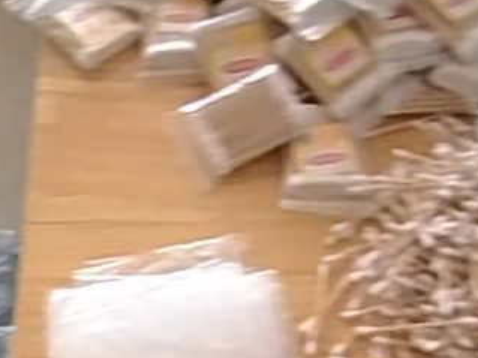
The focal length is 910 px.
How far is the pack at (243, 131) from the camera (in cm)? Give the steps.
Endpoints: (191, 146), (297, 92)
Real size ≈ 7.8 cm
Size in pixels = √((297 − 191)² + (146 − 92)²) = 119 px
Distance = focal length × real size ÷ size in pixels = 910 × 7.8 ÷ 119 = 59.6 cm
